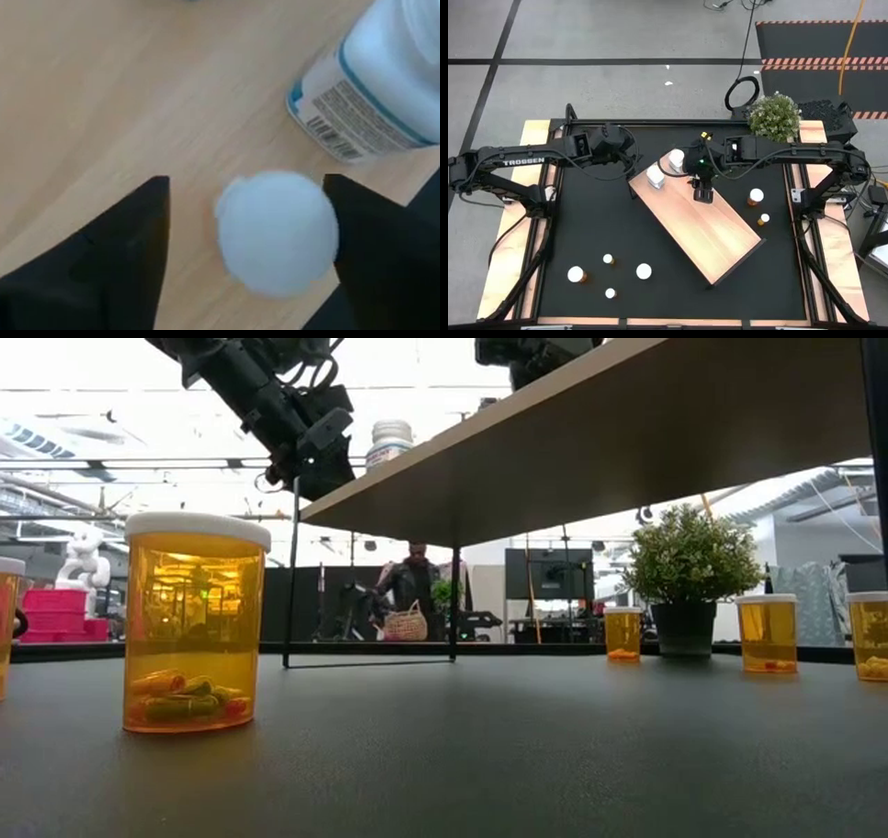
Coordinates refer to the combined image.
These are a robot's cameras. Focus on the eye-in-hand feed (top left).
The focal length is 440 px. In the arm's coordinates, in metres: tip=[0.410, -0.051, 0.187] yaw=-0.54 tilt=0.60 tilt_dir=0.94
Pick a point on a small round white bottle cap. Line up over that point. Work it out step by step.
Small round white bottle cap: at (276, 229)
Where the gripper would land: (245, 189)
Offset right in the picture ≈ 0.003 m
Offset up in the picture ≈ -0.009 m
Picture right, in the arm's axes = (cos(yaw), sin(yaw)) = (cos(-0.54), sin(-0.54)) = (0.858, -0.514)
Picture up, in the arm's axes = (-sin(yaw), cos(yaw)) = (0.514, 0.858)
Move = offset right * picture right + offset up * picture up = 0.003 * (0.858, -0.514) + (-0.009) * (0.514, 0.858) = (-0.002, -0.009) m
Goal = tip + move = (0.410, -0.051) + (-0.002, -0.009) = (0.408, -0.060) m
Distance to move = sqrt((-0.002)^2 + (-0.009)^2) = 0.009 m
Already lined up (within 0.02 m)? 0.009 < 0.02, so yes
